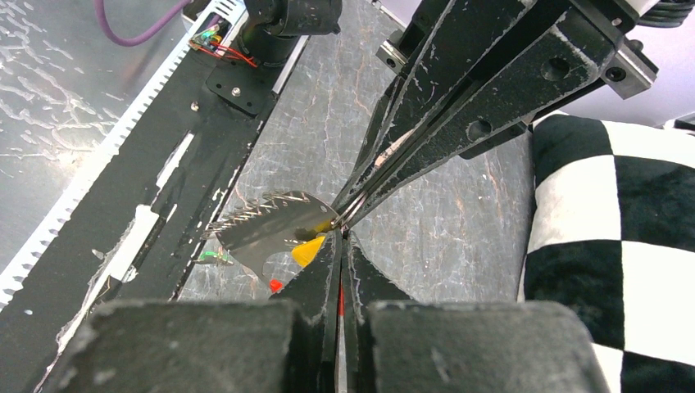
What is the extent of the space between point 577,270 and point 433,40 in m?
0.522

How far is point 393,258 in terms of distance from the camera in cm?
49.1

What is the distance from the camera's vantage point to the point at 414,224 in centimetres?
52.5

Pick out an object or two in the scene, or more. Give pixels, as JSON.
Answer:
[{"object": "yellow key", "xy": [307, 250]}]

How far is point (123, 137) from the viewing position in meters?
0.358

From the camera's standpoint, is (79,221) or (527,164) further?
(527,164)

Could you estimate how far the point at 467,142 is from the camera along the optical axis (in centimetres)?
13.8

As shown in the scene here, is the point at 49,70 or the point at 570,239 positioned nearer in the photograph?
the point at 49,70

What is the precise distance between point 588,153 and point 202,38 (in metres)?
0.610

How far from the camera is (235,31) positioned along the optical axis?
1.499 ft

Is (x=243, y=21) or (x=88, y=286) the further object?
(x=243, y=21)

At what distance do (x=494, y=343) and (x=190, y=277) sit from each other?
0.374 metres

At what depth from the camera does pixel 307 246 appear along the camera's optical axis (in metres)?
0.174

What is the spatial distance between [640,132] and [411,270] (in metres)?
0.471

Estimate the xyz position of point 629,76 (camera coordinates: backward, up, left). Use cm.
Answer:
(-11.5, 4.0, -9.2)

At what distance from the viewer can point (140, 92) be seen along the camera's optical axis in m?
0.379

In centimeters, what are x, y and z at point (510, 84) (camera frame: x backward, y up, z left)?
(-12.0, 3.8, -5.6)

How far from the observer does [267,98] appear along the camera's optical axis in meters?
0.454
